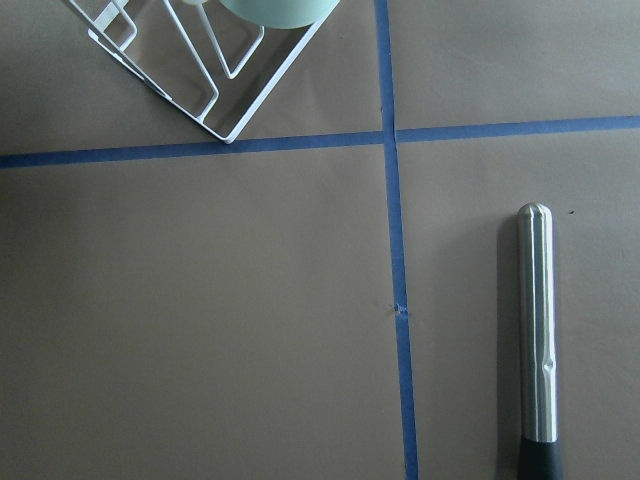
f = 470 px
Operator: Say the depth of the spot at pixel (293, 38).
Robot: The spot at pixel (293, 38) sits about 35.4 cm away.
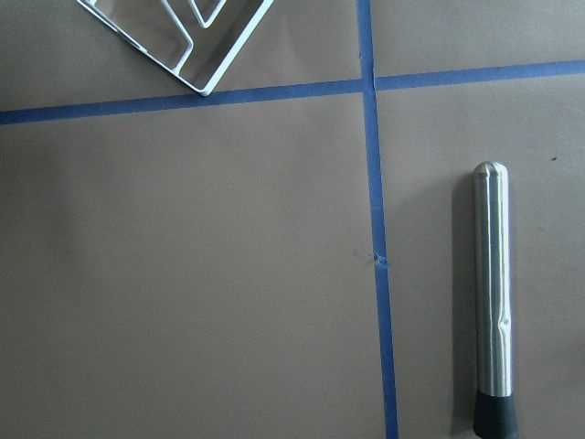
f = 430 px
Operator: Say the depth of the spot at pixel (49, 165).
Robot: The spot at pixel (49, 165) sits about 32.8 cm away.
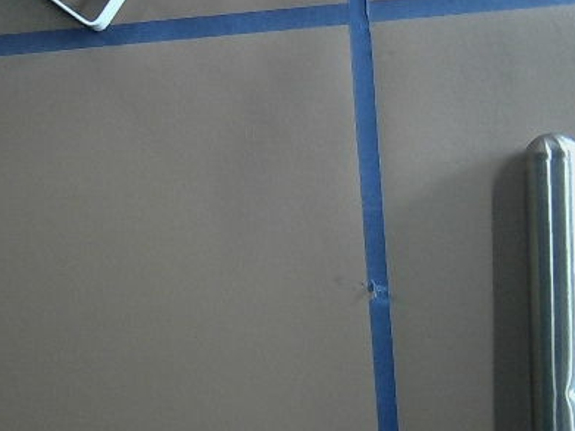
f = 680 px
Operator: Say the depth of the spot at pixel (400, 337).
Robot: The spot at pixel (400, 337) sits about 33.9 cm away.
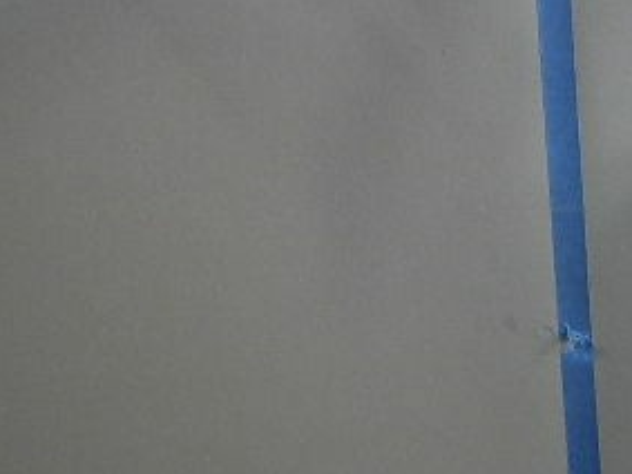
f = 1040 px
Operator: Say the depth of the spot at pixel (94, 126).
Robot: The spot at pixel (94, 126) sits about 31.7 cm away.
